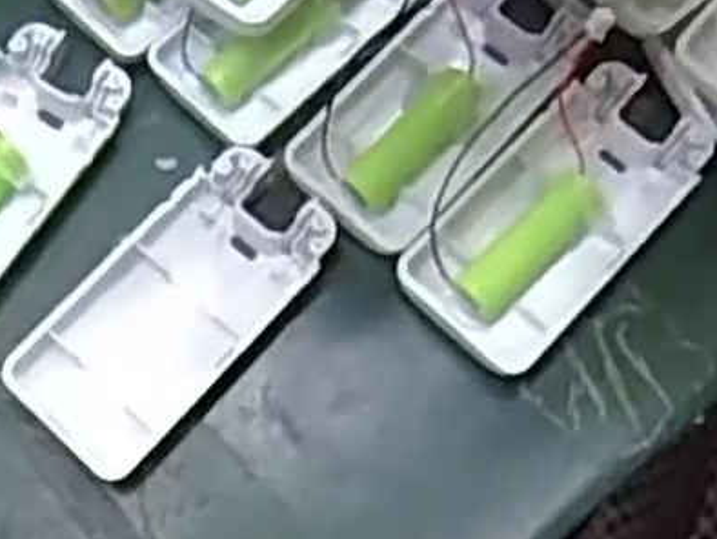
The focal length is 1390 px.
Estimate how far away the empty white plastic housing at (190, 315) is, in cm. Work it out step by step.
Edge pixels: (315, 198), (67, 450)
True size ≈ 9.8 cm
Apparent size = √((315 − 67)² + (450 − 198)²) = 354 px
Depth = focal length × true size ÷ apparent size = 1390 × 9.8 ÷ 354 = 38.5 cm
